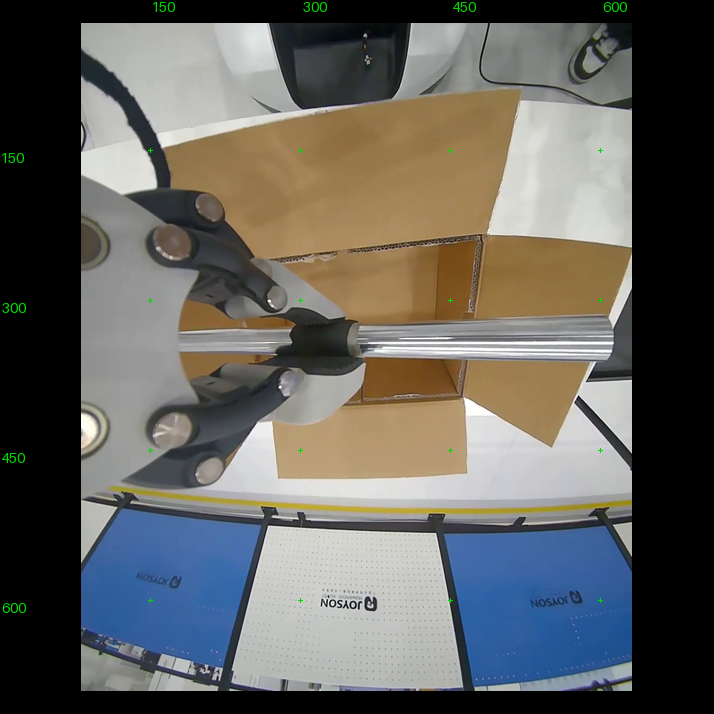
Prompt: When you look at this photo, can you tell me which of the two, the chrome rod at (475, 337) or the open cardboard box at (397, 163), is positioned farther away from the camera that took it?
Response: open cardboard box

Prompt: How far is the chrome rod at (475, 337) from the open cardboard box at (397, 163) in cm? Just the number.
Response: 19.4

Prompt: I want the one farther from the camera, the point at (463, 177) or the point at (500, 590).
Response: point at (500, 590)

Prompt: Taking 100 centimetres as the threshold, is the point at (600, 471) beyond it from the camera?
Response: Yes

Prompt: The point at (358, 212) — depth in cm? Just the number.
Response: 24.2

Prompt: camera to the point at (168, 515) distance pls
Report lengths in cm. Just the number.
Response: 218.7

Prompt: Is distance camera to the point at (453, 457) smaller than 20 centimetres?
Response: No

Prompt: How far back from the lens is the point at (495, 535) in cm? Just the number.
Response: 213.2

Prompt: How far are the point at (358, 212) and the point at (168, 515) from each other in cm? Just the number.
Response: 302.2

